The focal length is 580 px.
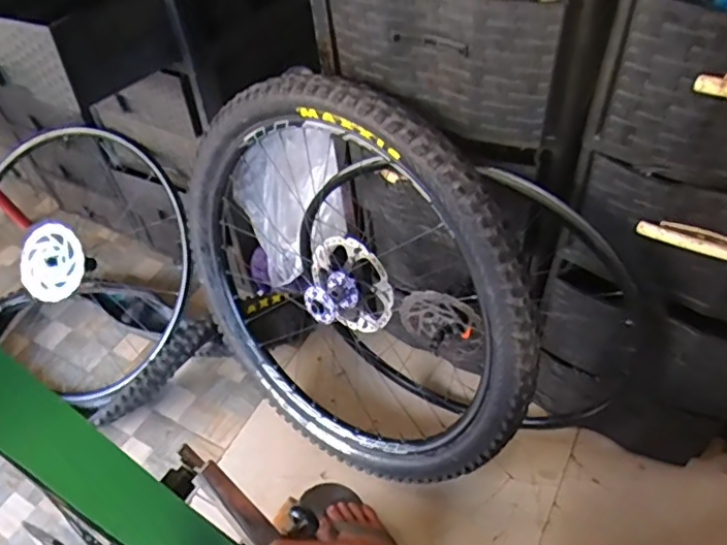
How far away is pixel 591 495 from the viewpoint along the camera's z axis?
105.7cm

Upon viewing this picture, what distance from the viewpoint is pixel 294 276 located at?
1133 millimetres

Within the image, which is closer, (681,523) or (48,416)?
(48,416)

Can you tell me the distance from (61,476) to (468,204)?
52.9 cm

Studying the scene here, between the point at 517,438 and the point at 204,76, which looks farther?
the point at 517,438

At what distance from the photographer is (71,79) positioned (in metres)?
0.829

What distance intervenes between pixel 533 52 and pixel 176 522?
57.0cm

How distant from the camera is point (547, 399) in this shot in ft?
3.436

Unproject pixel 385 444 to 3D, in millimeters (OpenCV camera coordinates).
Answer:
(39, 303, 1020)

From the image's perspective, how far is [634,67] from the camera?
2.039 ft

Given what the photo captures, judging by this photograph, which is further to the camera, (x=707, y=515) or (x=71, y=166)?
(x=71, y=166)

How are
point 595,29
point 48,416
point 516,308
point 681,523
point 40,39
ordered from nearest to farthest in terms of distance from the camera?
point 48,416 → point 595,29 → point 516,308 → point 40,39 → point 681,523

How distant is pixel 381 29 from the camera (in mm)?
709

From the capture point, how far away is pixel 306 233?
1.007 m

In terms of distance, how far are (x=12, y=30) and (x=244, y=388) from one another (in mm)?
770

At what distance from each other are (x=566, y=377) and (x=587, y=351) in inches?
4.20

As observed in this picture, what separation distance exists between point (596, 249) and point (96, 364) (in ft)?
3.542

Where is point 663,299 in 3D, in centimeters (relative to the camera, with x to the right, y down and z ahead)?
(43.1, 3.9, 83.0)

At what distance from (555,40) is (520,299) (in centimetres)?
29.7

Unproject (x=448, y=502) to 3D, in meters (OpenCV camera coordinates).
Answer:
(0.154, 0.415, 1.044)

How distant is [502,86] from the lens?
673 millimetres

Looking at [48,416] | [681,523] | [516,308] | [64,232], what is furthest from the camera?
[64,232]

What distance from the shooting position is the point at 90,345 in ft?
4.385
